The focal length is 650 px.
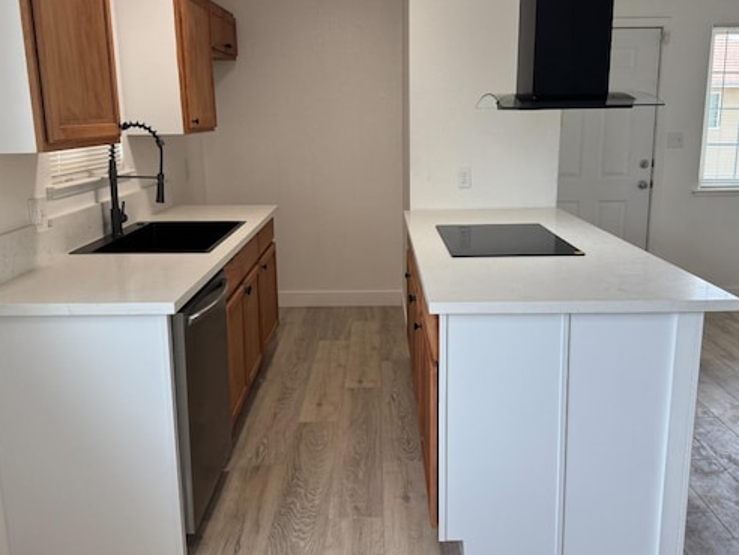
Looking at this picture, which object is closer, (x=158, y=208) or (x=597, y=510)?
(x=597, y=510)

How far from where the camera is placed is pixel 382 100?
4.55m

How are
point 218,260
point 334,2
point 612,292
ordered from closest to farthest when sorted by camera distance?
1. point 612,292
2. point 218,260
3. point 334,2

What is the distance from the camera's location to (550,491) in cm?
205

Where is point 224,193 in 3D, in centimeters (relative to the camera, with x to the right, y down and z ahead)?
(-104, -61, 469)

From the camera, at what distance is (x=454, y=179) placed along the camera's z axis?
3.60m

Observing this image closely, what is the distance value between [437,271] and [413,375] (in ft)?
3.82

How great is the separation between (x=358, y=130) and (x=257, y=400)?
215 cm

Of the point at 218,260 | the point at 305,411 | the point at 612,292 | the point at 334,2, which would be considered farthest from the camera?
the point at 334,2

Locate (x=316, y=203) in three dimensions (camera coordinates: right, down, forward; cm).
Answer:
(-39, -54, 474)

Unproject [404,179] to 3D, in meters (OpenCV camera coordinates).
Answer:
(0.23, -0.64, 4.24)

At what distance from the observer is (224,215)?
3.53 meters

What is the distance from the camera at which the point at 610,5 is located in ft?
7.41

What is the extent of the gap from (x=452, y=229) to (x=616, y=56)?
7.66 feet

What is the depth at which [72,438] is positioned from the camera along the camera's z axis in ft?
6.78

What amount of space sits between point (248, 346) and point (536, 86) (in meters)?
1.80

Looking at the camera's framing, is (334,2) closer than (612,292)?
No

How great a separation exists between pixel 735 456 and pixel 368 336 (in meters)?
2.21

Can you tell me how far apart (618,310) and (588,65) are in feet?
3.26

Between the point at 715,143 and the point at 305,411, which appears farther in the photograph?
the point at 715,143

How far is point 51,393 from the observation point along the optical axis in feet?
6.67

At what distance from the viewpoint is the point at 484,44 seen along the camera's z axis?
3.41 metres

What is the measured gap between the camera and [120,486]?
6.91ft
